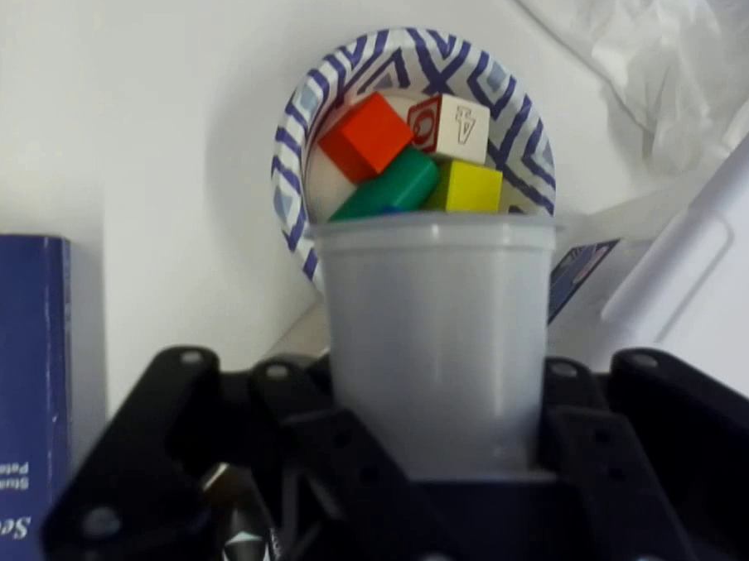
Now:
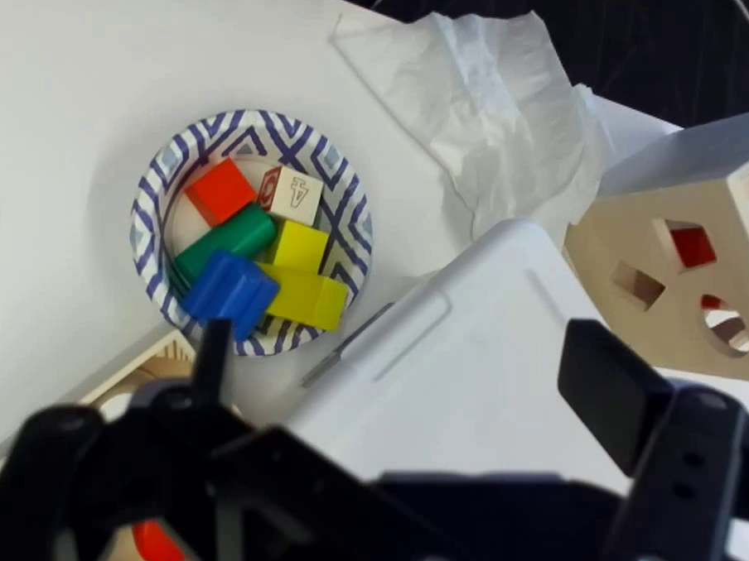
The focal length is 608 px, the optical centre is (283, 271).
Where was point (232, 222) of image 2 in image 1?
[389, 171]
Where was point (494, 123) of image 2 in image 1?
[670, 14]
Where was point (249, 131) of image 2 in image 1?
[395, 55]
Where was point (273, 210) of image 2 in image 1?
[438, 150]
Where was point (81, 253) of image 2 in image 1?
[206, 234]
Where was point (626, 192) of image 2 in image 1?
out of view
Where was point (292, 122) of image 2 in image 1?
[447, 39]
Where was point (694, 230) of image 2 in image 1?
out of view
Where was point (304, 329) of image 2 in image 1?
hidden
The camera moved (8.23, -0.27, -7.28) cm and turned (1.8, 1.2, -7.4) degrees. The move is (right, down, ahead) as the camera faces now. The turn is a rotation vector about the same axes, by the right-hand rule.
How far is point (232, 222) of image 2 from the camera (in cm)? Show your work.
Same point in image 1: (389, 171)
Lens distortion: small
With the camera's turn undone = (389, 171) rotated by (-1.8, -1.2, 7.4) degrees = (386, 204)
Shift in x = 386 - 232 = 154 px
Pixels from centre = 386 - 283 = 103 px
Depth = (focal length * move right - pixels from centre * move ahead) / shift = (608 * 8.23 - 103 * (-7.28)) / 154 = (5003.84 - (-749.84)) / 154 = 5753.68 / 154 = 37.4 cm
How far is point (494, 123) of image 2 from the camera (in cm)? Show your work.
Same point in image 1: (670, 14)
Lens distortion: small
With the camera's turn undone = (670, 14) rotated by (-1.8, -1.2, 7.4) degrees = (676, 89)
Shift in x = 676 - 494 = 182 px
Pixels from centre = 676 - 283 = 393 px
Depth = (focal length * move right - pixels from centre * move ahead) / shift = (608 * 8.23 - 393 * (-7.28)) / 182 = (5003.84 - (-2861.04)) / 182 = 7864.88 / 182 = 43.2 cm
